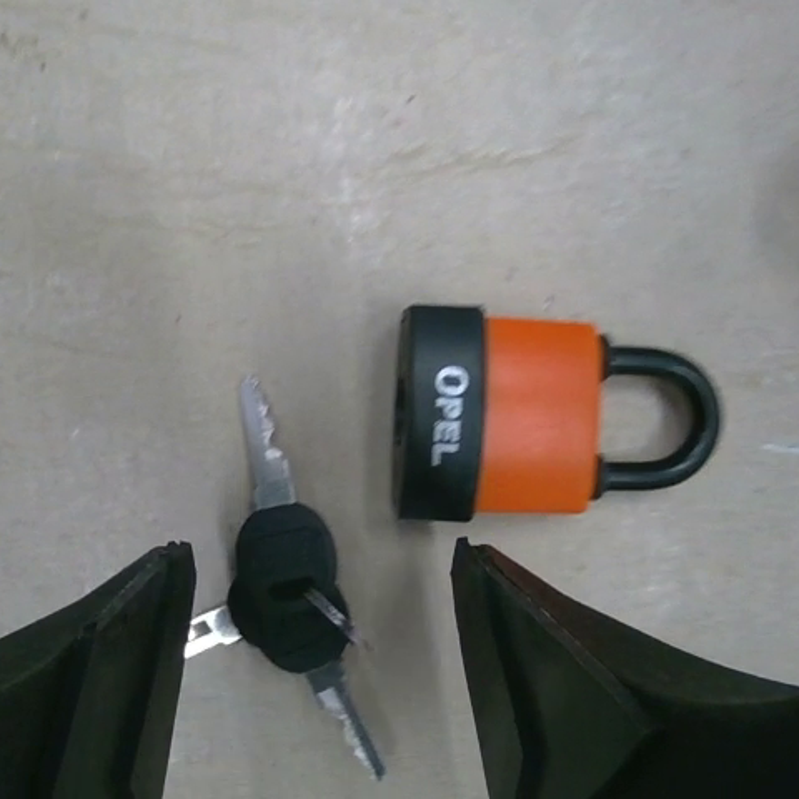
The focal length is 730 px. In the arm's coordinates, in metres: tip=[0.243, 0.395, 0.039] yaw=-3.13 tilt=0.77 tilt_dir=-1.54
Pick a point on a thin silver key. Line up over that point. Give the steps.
Thin silver key: at (275, 491)
Where the gripper would land: (327, 518)
Gap right in the picture ≈ -0.012 m
Gap up in the picture ≈ 0.005 m
Picture right, in the arm's axes = (cos(yaw), sin(yaw)) = (cos(-3.13), sin(-3.13)) = (-1.000, -0.012)
Picture up, in the arm's axes = (-sin(yaw), cos(yaw)) = (0.012, -1.000)
Move = gap right · picture right + gap up · picture up = -0.012 · (-1.000, -0.012) + 0.005 · (0.012, -1.000) = (0.012, -0.005) m
Goal = tip + move = (0.243, 0.395) + (0.012, -0.005) = (0.255, 0.390) m
Distance to move = √(0.012² + (-0.005)²) = 0.013 m
Lined up to begin with (within 0.02 m)? 0.013 < 0.02, so yes
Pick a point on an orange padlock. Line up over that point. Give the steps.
Orange padlock: at (500, 378)
Where the gripper would land: (327, 518)
Gap right in the picture ≈ 0.036 m
Gap up in the picture ≈ 0.033 m
Picture right, in the arm's axes = (cos(yaw), sin(yaw)) = (cos(-3.13), sin(-3.13)) = (-1.000, -0.012)
Picture up, in the arm's axes = (-sin(yaw), cos(yaw)) = (0.012, -1.000)
Move = gap right · picture right + gap up · picture up = 0.036 · (-1.000, -0.012) + 0.033 · (0.012, -1.000) = (-0.036, -0.033) m
Goal = tip + move = (0.243, 0.395) + (-0.036, -0.033) = (0.207, 0.362) m
Distance to move = √((-0.036)² + (-0.033)²) = 0.049 m
Lined up to begin with (within 0.02 m)? 0.049 ≥ 0.02, so no
